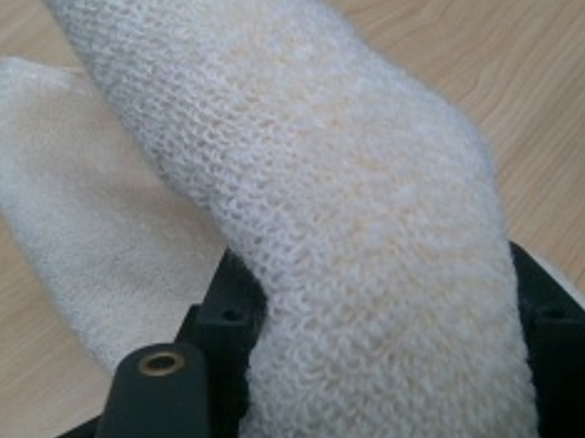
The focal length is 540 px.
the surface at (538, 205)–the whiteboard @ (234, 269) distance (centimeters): No whiteboard in view
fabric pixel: (369, 319)
